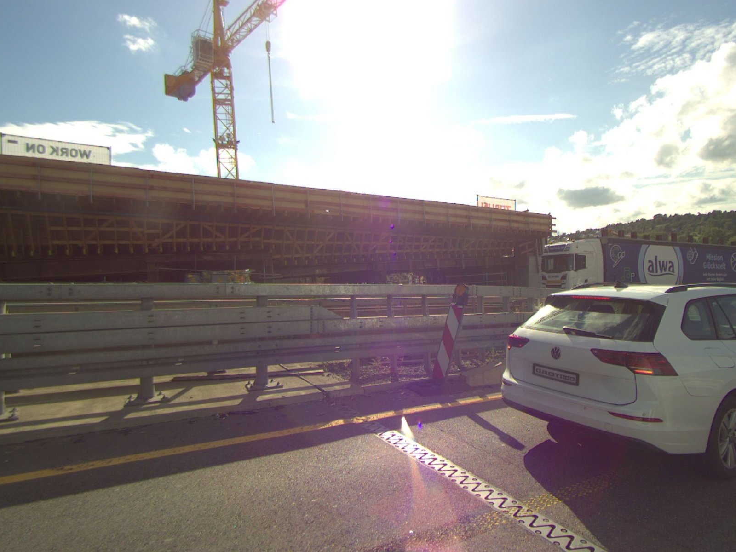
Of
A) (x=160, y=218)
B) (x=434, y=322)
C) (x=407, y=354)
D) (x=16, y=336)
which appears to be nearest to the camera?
(x=16, y=336)

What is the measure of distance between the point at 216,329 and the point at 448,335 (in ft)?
10.0

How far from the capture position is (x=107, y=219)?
22.3 metres

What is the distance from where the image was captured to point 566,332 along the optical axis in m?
3.38

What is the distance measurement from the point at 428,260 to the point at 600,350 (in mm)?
26996

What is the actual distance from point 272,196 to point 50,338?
18.2 meters

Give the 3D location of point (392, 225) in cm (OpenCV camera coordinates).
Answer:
(153, -291, 2734)

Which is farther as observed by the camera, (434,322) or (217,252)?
(217,252)

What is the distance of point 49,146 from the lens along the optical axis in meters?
18.4

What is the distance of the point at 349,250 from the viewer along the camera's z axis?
2730 centimetres

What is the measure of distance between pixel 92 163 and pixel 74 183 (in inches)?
40.9

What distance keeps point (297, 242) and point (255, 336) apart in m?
22.5

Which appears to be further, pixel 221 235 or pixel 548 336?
pixel 221 235

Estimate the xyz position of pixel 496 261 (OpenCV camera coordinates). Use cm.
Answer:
(997, -104, 3451)

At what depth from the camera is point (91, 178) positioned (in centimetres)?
1891

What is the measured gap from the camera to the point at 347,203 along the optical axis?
963 inches

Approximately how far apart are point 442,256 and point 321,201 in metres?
10.4

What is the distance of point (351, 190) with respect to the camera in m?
24.5

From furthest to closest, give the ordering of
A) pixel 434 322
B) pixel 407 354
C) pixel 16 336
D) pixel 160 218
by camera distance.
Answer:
pixel 160 218, pixel 407 354, pixel 434 322, pixel 16 336

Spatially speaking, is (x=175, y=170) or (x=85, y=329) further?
(x=175, y=170)

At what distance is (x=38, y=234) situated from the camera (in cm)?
2221

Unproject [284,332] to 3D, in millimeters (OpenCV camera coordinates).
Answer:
(-1031, 675, 5728)

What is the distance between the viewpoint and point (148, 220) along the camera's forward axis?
24.3 metres
